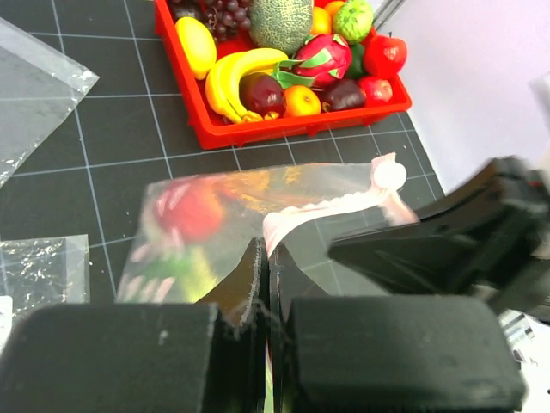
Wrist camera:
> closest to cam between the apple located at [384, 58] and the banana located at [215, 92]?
banana
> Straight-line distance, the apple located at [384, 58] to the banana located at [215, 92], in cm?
32.8
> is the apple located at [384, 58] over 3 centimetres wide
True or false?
True
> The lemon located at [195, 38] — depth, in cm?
50.2
